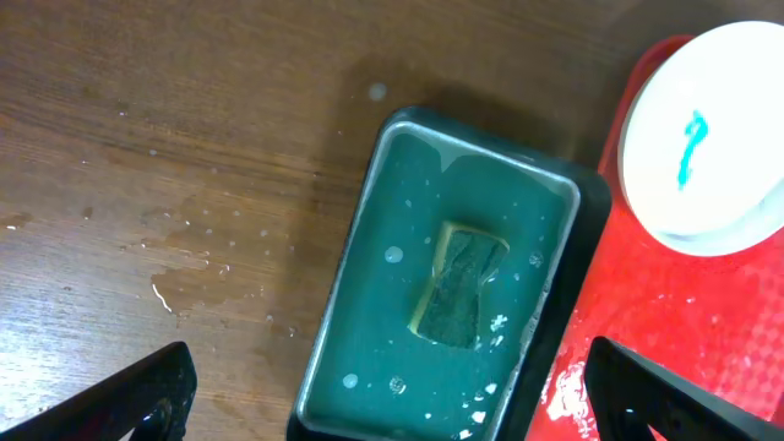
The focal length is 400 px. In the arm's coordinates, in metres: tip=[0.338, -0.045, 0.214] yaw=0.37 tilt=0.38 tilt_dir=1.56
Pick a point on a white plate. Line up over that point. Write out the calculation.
White plate: pixel (703, 135)
Spot straight below the gripper: (351, 237)
Error right in the picture ≈ 0.309 m
Error up in the picture ≈ 0.087 m
Picture right, in the arm's axes = (cos(yaw), sin(yaw)) = (cos(0.37), sin(0.37)) = (0.932, 0.362)
Picture up, in the arm's axes = (-sin(yaw), cos(yaw)) = (-0.362, 0.932)
Move = error right * picture right + error up * picture up = 0.309 * (0.932, 0.362) + 0.087 * (-0.362, 0.932) = (0.256, 0.193) m
Target = tip + move = (0.338, -0.045) + (0.256, 0.193) = (0.594, 0.148) m
Length of the move = sqrt(0.256^2 + 0.193^2) = 0.321 m
Lined up already (within 0.02 m)? 0.321 >= 0.02, so no
